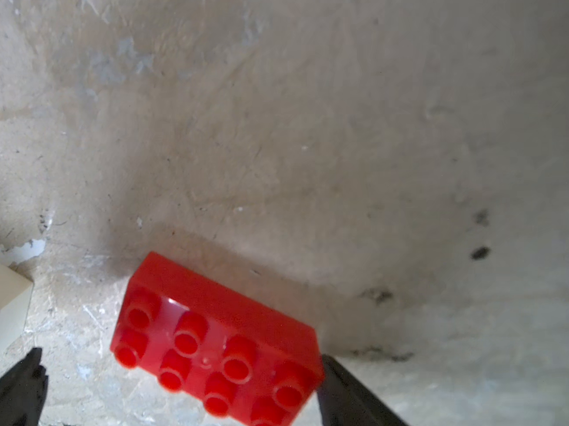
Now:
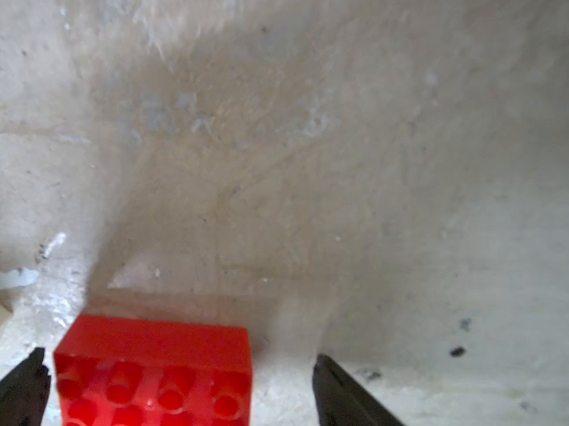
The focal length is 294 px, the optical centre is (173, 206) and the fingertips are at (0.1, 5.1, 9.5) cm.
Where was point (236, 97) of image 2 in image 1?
[168, 28]
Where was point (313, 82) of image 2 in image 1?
out of view
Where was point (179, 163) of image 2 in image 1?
[133, 110]
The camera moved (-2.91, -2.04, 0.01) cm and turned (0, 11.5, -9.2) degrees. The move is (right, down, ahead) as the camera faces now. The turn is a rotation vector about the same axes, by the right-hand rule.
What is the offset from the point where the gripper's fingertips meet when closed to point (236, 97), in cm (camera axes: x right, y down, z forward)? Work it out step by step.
Same point in image 1: (168, 28)
Lens distortion: small
Without the rotation = (168, 28) rotated by (0, -11.5, 9.2) degrees = (138, 22)
Shift in x = 138 − 236 = -98 px
Pixels from centre = 138 − 173 = -35 px
Depth = (focal length × move right − pixels from centre × move ahead) ÷ shift = (294 × (-2.91) − (-35) × 0.01) ÷ (-98) = (-855.54 − (-0.35)) ÷ (-98) = -855.19 ÷ (-98) = 8.7 cm
Right of the camera ≈ 1.9 cm
Down from the camera ≈ -3.0 cm
Offset = (right, down, depth) − fingertips = (1.9, -3.0, 8.7) − (0.1, 5.1, 9.5) = (1.8, -8.1, -0.8) cm
Between the fingers? no
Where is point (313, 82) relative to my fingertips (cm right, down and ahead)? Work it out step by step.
Same point in image 1: out of view, so can't triangulate
Depth ≈ 8.2 cm
Right of the camera ≈ 3.9 cm
Down from the camera ≈ -3.2 cm
Offset = (right, down, depth) − fingertips = (3.9, -3.2, 8.2) − (0.1, 5.1, 9.5) = (3.8, -8.3, -1.3) cm
Between the fingers? no
